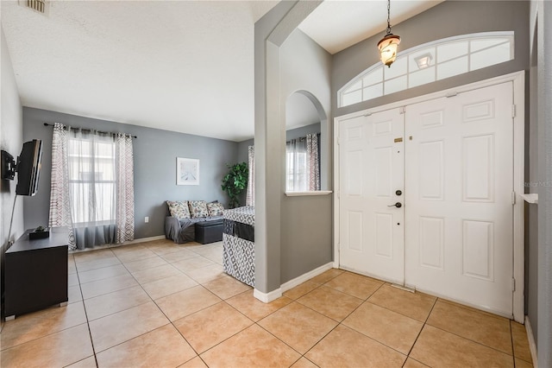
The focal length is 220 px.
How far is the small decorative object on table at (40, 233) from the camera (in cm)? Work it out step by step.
Endpoints: (28, 234), (49, 231)
True size ≈ 24.0 cm
Apparent size = √((49 − 28)² + (234 − 231)²) = 21 px
Depth = focal length × true size / apparent size = 220 × 24.0 / 21 = 251.4 cm
